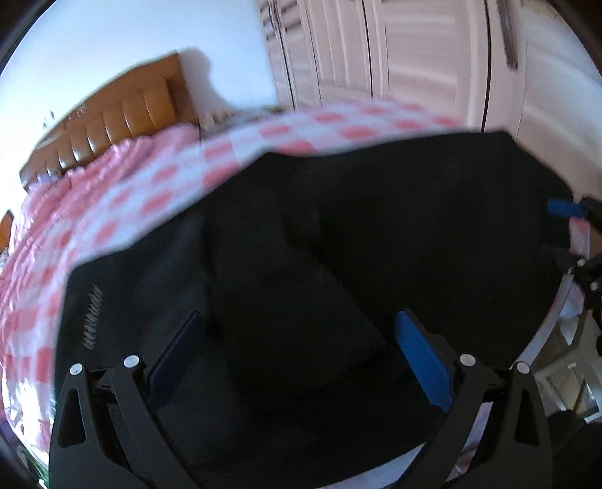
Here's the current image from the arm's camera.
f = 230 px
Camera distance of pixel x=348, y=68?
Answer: 61.2 centimeters
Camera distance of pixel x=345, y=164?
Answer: 22.8 centimeters
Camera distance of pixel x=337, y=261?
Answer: 16.3 centimeters
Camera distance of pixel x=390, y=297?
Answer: 14.0 centimeters
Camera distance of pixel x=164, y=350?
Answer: 7.0 centimeters
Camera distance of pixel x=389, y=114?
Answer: 40.1 centimeters
